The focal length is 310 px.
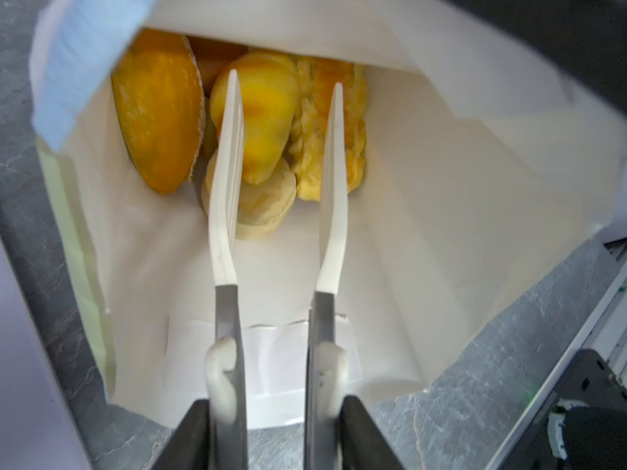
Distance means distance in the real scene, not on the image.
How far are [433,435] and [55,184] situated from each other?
0.327 m

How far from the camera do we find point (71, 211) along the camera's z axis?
0.211ft

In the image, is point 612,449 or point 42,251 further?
point 612,449

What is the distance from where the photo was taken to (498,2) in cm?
7.7

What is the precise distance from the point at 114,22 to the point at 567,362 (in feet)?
1.557

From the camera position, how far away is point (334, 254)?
0.106 m

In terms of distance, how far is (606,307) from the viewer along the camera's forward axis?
0.428 metres

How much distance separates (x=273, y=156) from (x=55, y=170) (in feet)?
0.534

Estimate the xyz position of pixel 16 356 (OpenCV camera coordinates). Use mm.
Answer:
(-207, 80, 186)

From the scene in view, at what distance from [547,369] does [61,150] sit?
17.61 inches

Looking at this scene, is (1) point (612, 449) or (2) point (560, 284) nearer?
(1) point (612, 449)

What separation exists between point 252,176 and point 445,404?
0.851ft

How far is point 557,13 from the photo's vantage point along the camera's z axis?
72 millimetres

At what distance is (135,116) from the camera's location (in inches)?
7.80

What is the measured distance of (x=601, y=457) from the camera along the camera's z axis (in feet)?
0.948

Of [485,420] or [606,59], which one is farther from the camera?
[485,420]

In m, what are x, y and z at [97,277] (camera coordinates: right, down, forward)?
(-0.060, 0.011, 0.078)

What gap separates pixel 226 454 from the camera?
0.074 meters

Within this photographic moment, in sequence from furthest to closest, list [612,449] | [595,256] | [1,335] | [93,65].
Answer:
[595,256] → [612,449] → [1,335] → [93,65]

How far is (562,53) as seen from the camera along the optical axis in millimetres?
76

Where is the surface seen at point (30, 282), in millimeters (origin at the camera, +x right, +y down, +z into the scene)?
(-215, 34, 205)

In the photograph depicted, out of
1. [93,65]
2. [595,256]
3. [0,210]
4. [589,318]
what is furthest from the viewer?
[595,256]

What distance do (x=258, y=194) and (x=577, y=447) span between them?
1.141 feet
